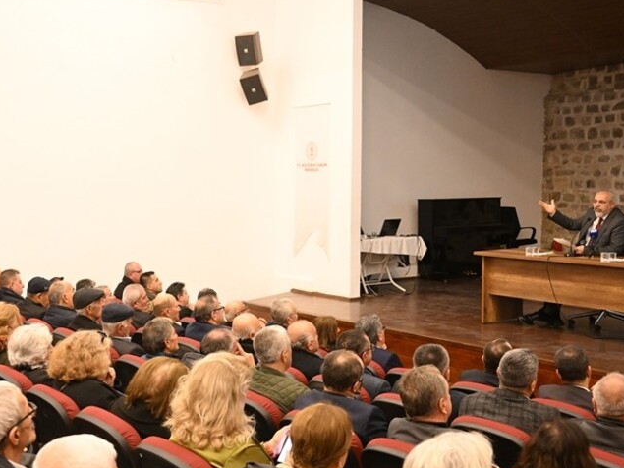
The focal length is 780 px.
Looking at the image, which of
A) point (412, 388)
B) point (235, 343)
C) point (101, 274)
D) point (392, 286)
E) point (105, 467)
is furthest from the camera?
point (392, 286)

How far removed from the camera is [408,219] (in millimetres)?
12362

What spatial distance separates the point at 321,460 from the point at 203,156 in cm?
816

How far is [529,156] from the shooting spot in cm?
1432

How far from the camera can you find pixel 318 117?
32.9ft

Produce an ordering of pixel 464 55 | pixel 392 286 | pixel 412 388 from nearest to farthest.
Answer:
pixel 412 388 → pixel 392 286 → pixel 464 55

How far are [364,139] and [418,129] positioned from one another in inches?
47.6

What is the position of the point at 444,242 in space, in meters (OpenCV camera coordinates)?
(1.97, 0.13, 12.17)

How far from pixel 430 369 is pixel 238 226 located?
7.57 meters

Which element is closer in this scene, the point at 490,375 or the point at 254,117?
the point at 490,375

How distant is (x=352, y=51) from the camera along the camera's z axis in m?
9.57

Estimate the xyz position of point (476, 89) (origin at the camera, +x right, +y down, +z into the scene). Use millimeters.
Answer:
(2663, -2373, 13365)

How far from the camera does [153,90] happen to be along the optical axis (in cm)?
964

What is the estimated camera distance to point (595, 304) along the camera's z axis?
7132 millimetres

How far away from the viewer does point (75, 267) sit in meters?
9.05

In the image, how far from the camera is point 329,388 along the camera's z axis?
345 centimetres

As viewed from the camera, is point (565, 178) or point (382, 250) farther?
point (565, 178)

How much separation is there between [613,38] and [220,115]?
5751mm

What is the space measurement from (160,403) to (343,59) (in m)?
7.25

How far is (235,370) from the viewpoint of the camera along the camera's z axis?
274 cm

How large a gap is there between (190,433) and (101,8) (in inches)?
299

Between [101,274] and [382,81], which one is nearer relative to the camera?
[101,274]

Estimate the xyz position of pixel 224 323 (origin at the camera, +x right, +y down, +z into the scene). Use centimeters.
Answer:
(-64, 65, 566)
